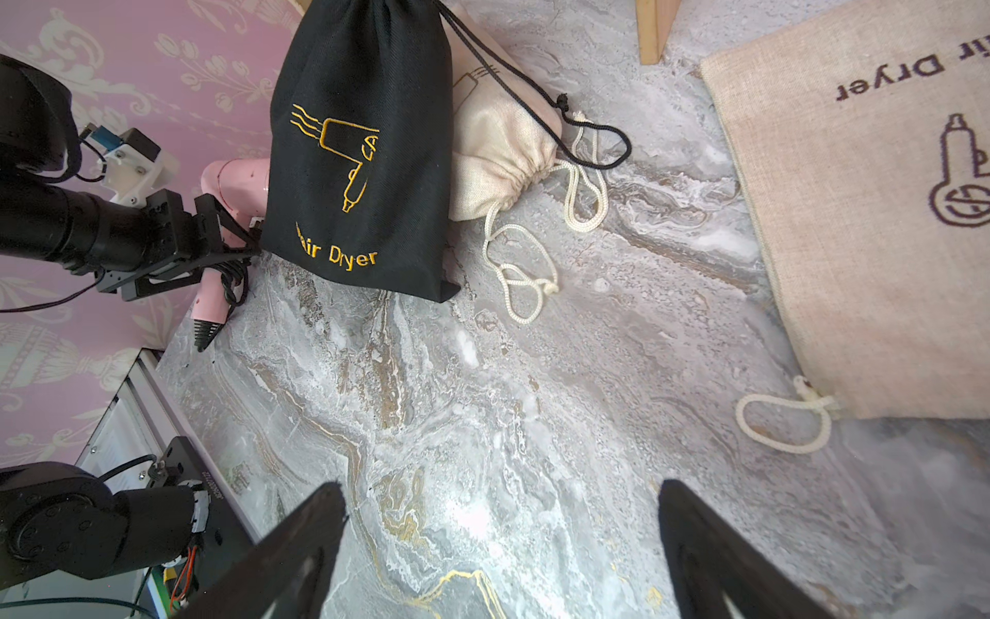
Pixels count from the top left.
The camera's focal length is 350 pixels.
1. An arm moving in from the image's left side grabs the first object it reaches horizontally. Which is it, the black pouch at [359, 183] or the beige pouch at [854, 99]?
the black pouch
2. Does moving the beige pouch at [854, 99] rightward, as the camera sees it, eat into the gap between it and the black pouch at [359, 183]?
no
